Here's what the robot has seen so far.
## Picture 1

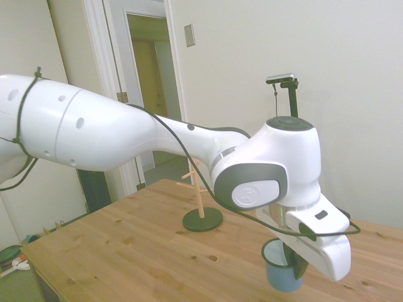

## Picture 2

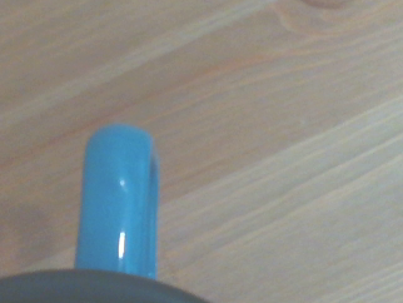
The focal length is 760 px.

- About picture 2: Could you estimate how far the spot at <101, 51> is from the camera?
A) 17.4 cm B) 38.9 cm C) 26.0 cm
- C
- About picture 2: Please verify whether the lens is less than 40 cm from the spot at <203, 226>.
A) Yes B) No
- A
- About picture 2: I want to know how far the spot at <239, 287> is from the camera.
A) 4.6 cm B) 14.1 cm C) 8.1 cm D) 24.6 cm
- D
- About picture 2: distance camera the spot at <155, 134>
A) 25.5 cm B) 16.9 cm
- A
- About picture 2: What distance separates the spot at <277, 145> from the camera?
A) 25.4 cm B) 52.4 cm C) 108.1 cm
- A
